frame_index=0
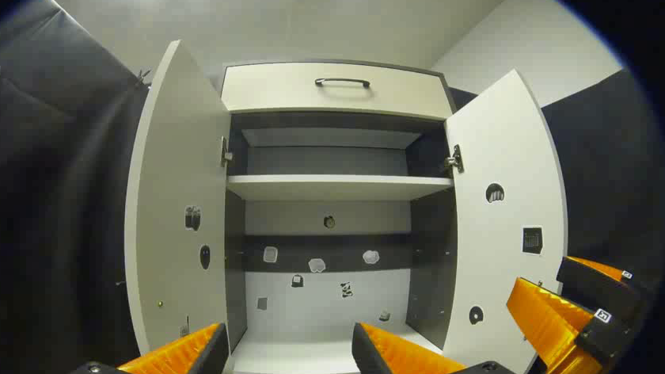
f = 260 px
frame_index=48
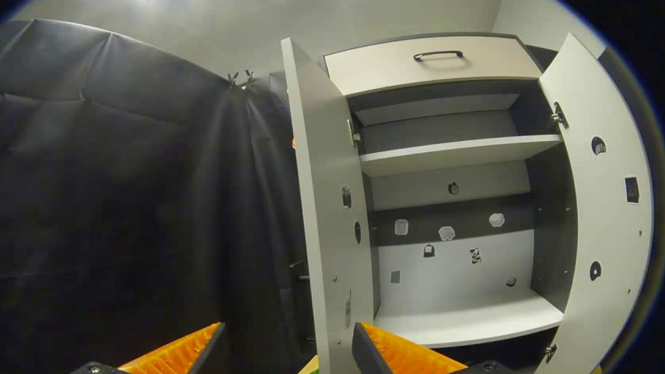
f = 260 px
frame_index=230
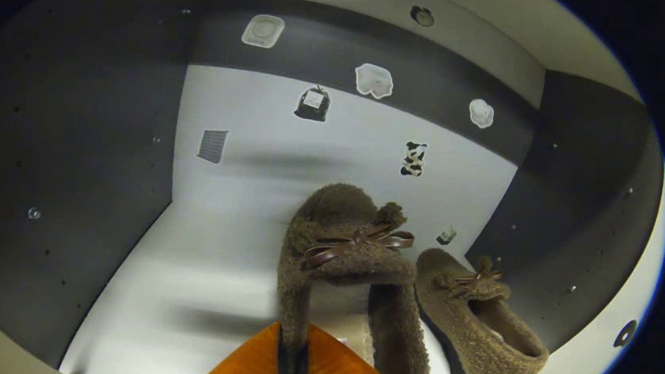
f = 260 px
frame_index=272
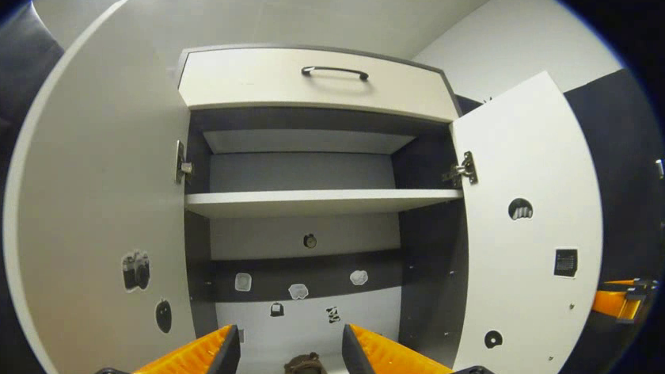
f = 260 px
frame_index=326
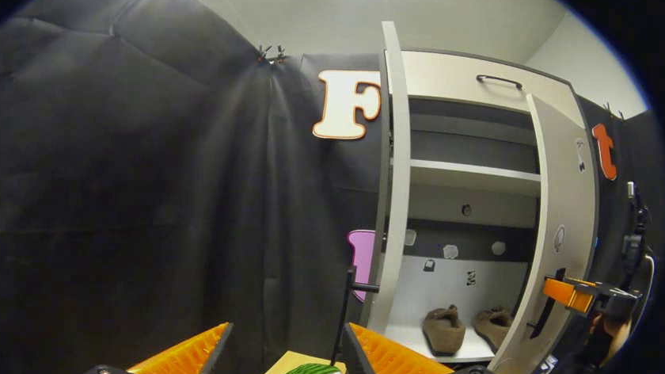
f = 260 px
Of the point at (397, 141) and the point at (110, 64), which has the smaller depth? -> the point at (397, 141)
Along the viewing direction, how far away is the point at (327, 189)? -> approx. 88.0 centimetres
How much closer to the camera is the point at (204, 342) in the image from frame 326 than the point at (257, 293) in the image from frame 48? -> 65.5 centimetres
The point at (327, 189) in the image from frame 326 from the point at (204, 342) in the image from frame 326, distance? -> approx. 79.3 centimetres
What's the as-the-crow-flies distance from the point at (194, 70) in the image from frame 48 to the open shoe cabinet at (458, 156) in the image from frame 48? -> approx. 91.6 centimetres
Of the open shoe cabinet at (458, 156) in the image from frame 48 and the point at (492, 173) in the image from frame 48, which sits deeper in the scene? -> the point at (492, 173) in the image from frame 48
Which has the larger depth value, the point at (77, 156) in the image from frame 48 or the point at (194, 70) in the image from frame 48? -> the point at (194, 70) in the image from frame 48
